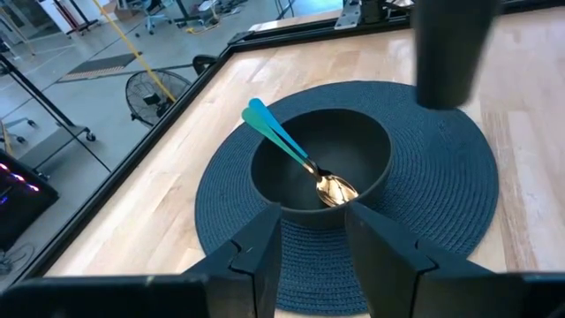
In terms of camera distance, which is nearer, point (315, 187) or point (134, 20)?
point (315, 187)

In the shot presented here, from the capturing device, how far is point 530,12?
0.493m

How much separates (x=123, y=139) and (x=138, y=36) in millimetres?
3278

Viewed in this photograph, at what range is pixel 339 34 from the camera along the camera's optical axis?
2.085 ft

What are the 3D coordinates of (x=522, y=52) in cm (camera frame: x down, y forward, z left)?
(-16.5, 42.7, -35.8)

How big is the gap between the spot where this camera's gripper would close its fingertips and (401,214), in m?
0.221

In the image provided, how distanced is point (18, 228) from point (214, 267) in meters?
2.725

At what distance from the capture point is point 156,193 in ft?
1.446

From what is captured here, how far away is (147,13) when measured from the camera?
4962 mm

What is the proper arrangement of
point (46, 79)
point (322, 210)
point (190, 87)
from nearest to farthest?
point (322, 210)
point (190, 87)
point (46, 79)

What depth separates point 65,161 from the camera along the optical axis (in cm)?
253.5

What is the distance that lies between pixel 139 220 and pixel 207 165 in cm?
12.4

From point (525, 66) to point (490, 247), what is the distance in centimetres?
30.6

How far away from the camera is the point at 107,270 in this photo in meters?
0.360

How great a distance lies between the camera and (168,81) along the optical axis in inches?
66.65

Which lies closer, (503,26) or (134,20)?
(503,26)

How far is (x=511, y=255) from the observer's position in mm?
243

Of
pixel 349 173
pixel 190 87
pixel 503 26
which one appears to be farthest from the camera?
pixel 190 87

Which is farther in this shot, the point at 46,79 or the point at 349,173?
the point at 46,79

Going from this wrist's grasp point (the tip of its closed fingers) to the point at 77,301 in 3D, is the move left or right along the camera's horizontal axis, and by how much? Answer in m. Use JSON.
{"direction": "left", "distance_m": 0.036}

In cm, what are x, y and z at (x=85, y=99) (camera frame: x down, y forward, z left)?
(-77.0, 348.0, 245.8)

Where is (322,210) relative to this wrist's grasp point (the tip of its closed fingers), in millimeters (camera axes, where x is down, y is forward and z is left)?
(22, 129, -21)

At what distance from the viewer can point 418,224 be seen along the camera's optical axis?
284 millimetres

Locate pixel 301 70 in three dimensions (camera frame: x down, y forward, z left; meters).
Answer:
(-0.189, 0.588, -0.034)

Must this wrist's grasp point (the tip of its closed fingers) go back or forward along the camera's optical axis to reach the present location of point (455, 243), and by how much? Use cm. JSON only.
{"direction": "forward", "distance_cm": 15.1}

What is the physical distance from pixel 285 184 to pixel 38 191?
2.512 metres

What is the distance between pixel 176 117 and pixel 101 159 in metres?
2.170
